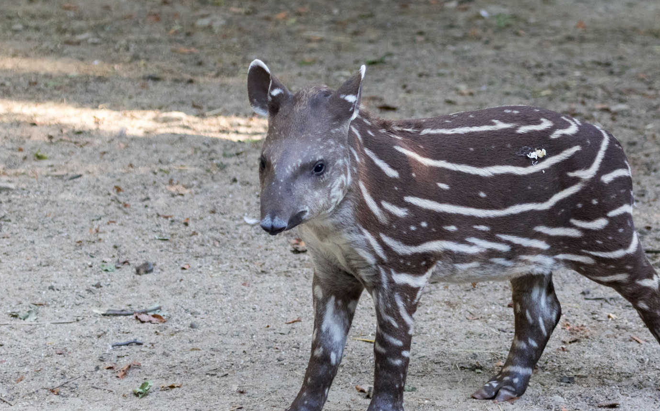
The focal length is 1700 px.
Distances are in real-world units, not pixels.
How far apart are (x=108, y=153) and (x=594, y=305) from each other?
538cm

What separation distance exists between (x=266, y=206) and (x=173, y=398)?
79.8 inches

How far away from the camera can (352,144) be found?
7704 millimetres

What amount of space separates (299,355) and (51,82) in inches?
345

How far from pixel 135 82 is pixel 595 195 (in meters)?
10.4

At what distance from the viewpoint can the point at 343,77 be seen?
18508 mm

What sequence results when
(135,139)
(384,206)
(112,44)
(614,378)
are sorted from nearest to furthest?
(384,206) < (614,378) < (135,139) < (112,44)

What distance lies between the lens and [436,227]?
802 centimetres

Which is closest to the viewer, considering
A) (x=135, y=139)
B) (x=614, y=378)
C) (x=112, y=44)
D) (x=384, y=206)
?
(x=384, y=206)

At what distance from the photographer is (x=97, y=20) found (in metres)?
21.5

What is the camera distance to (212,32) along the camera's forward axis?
21.5m

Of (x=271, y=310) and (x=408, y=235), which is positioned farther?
(x=271, y=310)

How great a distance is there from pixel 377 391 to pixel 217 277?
3699 millimetres

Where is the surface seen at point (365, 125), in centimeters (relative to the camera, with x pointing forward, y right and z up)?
(804, 17, 38)

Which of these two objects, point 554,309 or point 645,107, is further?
point 645,107

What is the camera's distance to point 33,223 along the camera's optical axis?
12482 millimetres

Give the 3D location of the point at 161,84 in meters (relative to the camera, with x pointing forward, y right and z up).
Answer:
(18.34, -1.81, 1.31)

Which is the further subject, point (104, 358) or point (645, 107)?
point (645, 107)

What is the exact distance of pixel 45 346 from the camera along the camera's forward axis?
9.64 m

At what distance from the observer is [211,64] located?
1955 cm

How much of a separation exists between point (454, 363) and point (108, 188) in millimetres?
4728

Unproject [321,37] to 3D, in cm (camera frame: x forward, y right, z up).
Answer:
(2142, -11, 212)

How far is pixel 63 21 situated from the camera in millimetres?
21304
